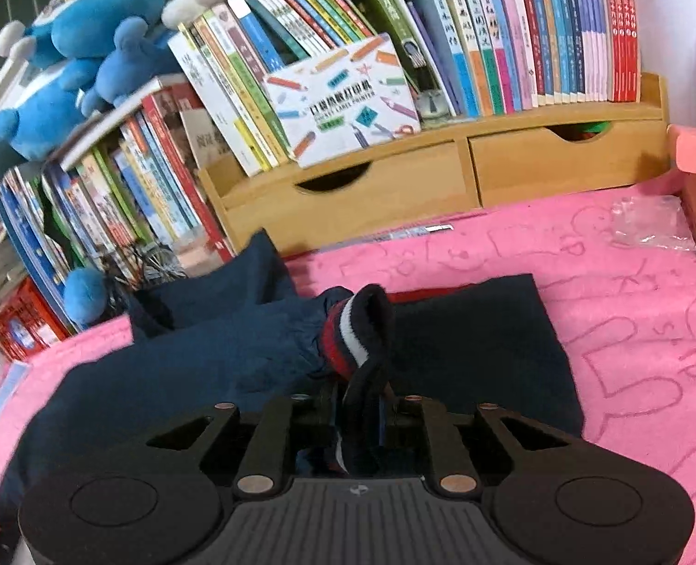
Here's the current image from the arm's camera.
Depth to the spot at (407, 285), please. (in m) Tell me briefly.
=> I'd estimate 0.251 m.
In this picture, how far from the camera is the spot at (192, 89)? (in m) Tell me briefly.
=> I'd estimate 0.326 m.
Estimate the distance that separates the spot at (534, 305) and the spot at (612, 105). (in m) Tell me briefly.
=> I get 0.269 m.
